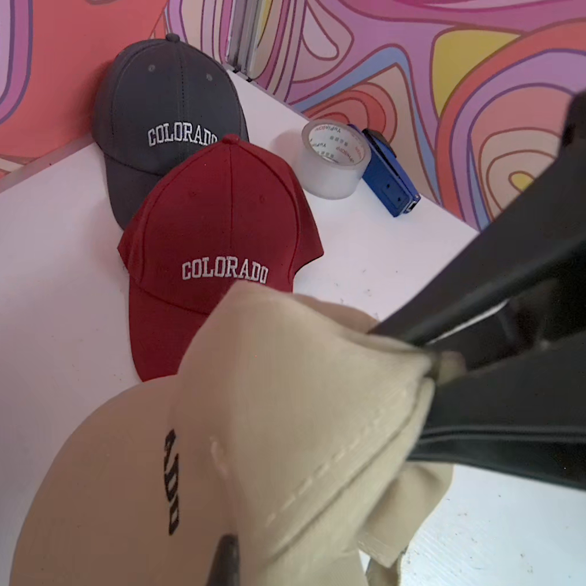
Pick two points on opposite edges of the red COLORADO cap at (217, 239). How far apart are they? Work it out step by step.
Real size: about 20.5 cm
Edges: (129, 302), (299, 182)
Size in pixels = sqrt((299 - 129)^2 + (302 - 182)^2) = 208 px
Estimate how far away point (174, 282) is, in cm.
35.0
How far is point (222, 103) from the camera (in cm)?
44.6
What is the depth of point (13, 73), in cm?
41.2
